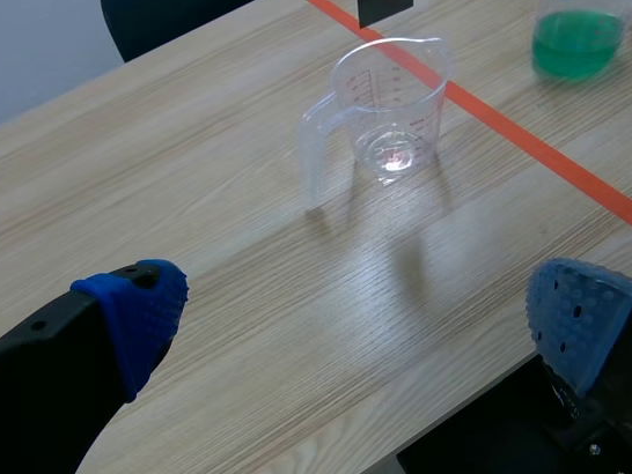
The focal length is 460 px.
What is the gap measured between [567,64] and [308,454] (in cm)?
40.5

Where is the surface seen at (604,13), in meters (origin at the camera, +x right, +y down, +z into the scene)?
(0.238, -0.185, 0.379)

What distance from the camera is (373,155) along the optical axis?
38.4 cm

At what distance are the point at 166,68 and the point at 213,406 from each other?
45.6cm

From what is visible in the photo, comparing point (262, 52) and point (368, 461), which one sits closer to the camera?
point (368, 461)

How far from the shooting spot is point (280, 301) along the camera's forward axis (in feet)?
1.141

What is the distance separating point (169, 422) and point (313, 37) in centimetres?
46.5

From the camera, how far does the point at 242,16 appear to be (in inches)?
25.02

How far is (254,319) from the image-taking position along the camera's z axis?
1.124 feet

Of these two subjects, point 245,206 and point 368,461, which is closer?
point 368,461

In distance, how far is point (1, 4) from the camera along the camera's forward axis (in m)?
0.784

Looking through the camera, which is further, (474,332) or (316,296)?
(316,296)

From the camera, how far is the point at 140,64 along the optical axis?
61.3 centimetres

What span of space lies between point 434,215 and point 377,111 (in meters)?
0.096

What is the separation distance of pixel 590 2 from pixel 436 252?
0.806 feet

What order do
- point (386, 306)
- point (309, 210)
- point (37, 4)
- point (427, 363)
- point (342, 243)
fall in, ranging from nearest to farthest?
1. point (427, 363)
2. point (386, 306)
3. point (342, 243)
4. point (309, 210)
5. point (37, 4)

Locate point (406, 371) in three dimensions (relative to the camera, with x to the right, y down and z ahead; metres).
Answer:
(0.060, 0.089, 0.294)

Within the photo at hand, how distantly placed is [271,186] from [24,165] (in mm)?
313

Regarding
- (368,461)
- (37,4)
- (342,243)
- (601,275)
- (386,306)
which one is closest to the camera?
(601,275)

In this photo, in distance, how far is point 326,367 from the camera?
308mm

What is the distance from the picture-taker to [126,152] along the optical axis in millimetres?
503

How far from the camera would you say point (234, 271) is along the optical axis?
37.4 cm

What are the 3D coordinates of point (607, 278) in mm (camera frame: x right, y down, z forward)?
(56, 8, 85)
